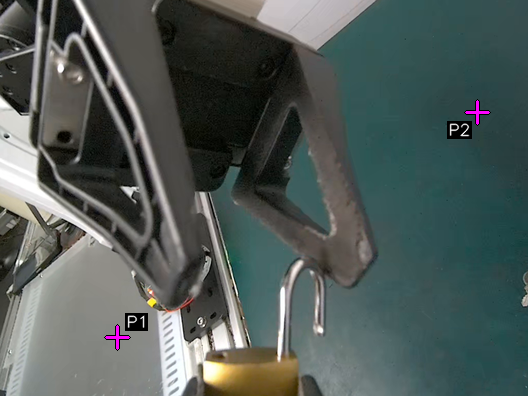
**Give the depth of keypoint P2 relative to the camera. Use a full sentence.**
From where the picture was taken, keypoint P2 is about 16.6 inches away.

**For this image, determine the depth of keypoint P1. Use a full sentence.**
Keypoint P1 is at a depth of 21.6 inches.

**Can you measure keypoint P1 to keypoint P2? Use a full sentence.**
Measured in 3D, the distance from keypoint P1 to keypoint P2 is 23.1 inches.

